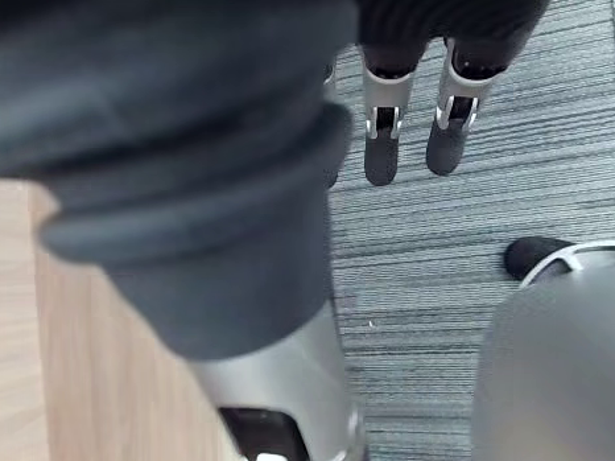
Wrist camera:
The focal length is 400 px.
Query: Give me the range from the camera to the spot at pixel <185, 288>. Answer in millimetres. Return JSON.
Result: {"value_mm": 62}
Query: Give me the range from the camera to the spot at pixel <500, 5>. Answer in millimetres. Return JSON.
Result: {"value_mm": 73}
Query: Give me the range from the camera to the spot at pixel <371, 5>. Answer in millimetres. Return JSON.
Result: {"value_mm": 69}
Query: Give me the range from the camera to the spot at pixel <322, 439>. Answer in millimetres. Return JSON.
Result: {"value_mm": 80}
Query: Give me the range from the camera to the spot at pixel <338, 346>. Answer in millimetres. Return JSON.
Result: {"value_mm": 79}
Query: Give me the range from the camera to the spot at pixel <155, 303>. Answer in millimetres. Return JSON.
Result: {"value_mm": 64}
